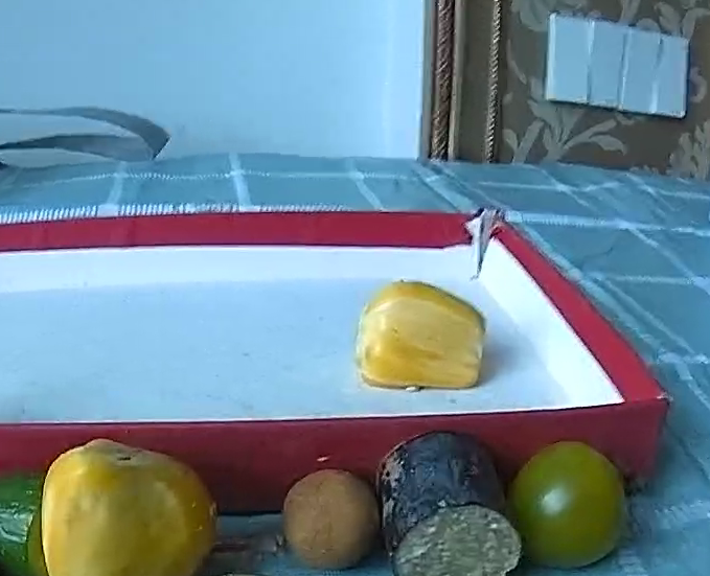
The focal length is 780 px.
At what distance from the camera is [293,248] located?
0.383 m

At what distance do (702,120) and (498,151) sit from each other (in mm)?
262

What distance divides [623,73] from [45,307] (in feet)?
2.155

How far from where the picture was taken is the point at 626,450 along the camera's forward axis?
0.760 feet

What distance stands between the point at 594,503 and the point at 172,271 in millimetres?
240

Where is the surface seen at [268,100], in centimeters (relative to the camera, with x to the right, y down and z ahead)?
(-8.3, -19.3, 78.6)

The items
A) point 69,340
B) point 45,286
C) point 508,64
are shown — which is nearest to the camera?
point 69,340

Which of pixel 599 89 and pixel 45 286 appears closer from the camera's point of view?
pixel 45 286

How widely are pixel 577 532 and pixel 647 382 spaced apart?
7.2cm

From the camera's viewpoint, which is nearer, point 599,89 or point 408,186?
point 408,186

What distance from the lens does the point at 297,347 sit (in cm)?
31.6

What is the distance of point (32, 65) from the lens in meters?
0.720

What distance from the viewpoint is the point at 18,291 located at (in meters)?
0.350

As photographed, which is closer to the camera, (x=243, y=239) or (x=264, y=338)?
(x=264, y=338)

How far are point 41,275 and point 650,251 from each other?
37.6 centimetres

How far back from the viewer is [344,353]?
1.036ft

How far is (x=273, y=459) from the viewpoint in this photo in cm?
20.5

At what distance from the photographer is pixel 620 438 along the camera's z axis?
23.0cm

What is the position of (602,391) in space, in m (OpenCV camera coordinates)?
(0.091, 0.035, 0.275)

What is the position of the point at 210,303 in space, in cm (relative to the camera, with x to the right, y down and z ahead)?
(-6.5, 0.7, 34.9)

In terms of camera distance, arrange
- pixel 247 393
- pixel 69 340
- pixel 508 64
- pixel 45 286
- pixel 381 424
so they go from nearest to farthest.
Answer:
1. pixel 381 424
2. pixel 247 393
3. pixel 69 340
4. pixel 45 286
5. pixel 508 64

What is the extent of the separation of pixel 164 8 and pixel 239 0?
0.075m

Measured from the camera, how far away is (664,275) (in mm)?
457
